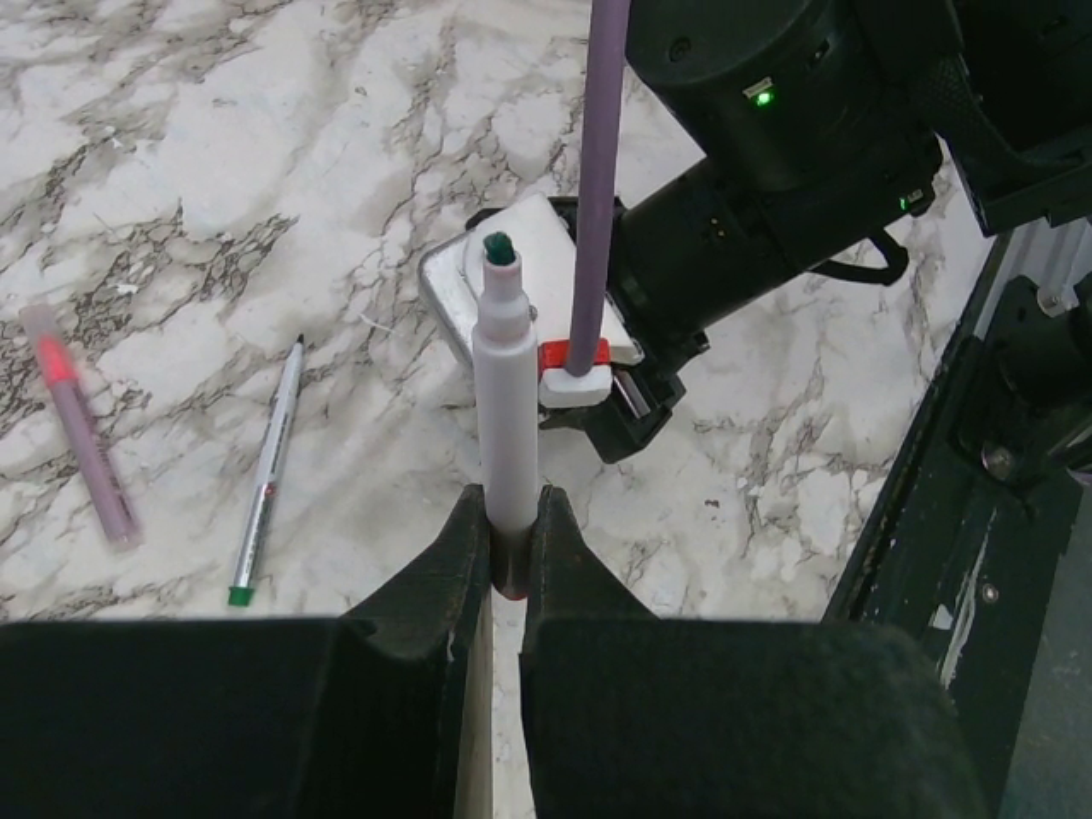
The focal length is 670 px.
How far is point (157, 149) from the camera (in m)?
0.354
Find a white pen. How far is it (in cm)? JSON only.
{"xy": [270, 461], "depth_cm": 31.2}
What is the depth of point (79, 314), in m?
0.313
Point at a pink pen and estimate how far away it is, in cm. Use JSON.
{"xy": [108, 495], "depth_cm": 28.2}
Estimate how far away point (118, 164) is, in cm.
34.4
